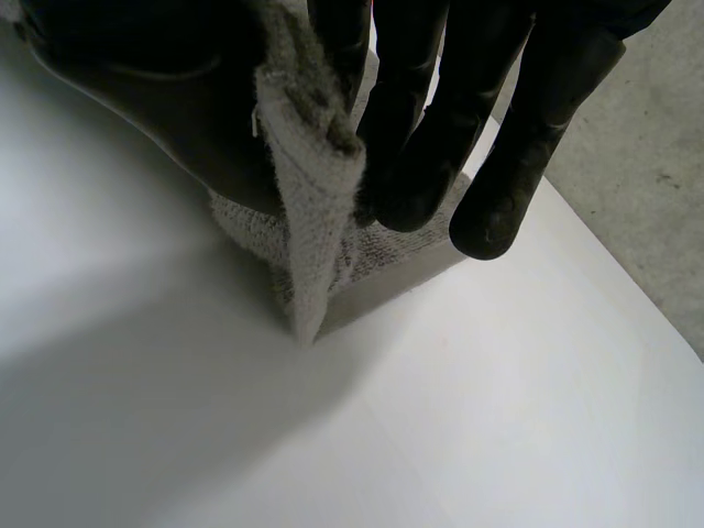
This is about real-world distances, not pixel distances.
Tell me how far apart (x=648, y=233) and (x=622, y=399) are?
1.096ft

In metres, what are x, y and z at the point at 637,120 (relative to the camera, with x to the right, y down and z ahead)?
(0.366, -0.177, 0.543)

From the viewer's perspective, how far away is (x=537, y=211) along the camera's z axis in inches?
20.30

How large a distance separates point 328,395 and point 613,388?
0.882 ft

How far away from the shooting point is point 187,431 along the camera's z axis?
0.457 feet

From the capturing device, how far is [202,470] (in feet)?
0.446

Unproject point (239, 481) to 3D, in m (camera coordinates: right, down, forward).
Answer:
(-0.035, 0.072, 0.140)

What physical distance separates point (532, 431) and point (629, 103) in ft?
1.614

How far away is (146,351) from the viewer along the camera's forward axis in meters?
0.146

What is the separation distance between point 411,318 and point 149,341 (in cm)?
13.3

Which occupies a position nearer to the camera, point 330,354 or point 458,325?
point 330,354

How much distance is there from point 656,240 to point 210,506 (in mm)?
634

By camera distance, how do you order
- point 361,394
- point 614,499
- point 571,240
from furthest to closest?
point 571,240 → point 614,499 → point 361,394

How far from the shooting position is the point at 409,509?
16.8 cm

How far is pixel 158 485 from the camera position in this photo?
5.01 inches

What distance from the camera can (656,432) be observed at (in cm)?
34.0

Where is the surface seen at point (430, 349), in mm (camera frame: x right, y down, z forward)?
(43, 47, 228)

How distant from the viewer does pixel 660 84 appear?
52.0 centimetres

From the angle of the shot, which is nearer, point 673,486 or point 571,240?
point 673,486

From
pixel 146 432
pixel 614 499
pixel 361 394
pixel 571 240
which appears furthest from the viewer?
pixel 571 240

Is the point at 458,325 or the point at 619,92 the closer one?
the point at 458,325

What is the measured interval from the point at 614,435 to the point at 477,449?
150mm

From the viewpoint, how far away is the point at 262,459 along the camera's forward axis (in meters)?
0.148
